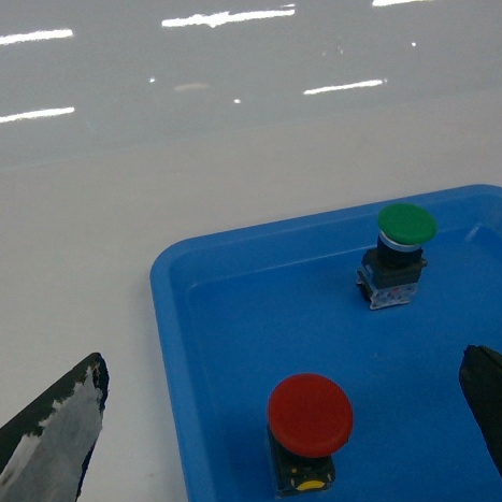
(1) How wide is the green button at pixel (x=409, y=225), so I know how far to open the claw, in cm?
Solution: 3.7 cm.
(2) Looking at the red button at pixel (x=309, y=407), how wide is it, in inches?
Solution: 1.5 in.
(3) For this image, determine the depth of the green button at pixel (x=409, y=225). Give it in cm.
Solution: 28.0 cm.
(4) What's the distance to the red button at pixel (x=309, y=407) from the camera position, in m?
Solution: 0.193 m.
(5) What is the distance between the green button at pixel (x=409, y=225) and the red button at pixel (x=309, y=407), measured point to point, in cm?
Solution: 14.6 cm.
